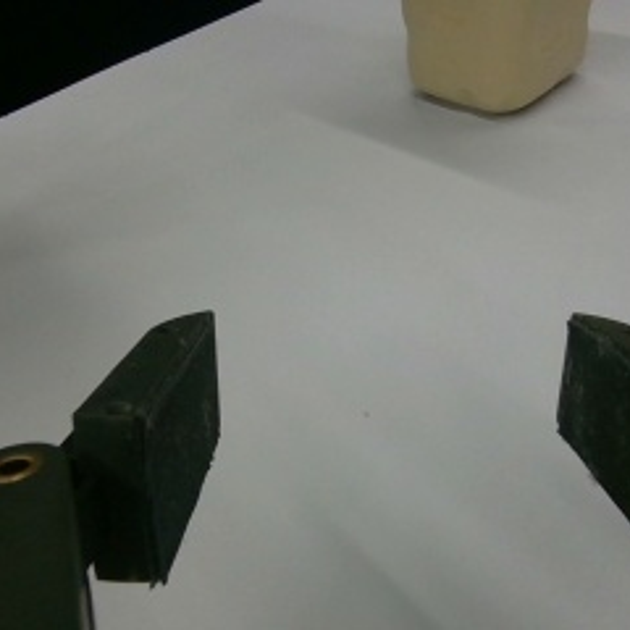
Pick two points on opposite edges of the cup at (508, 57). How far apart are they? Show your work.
Real span ≈ 9.4 cm
Endpoints: (408, 57), (581, 57)
Apparent span = 581 - 408 = 173 px
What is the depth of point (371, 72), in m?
0.379
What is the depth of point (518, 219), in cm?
24.7
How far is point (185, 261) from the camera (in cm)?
26.7
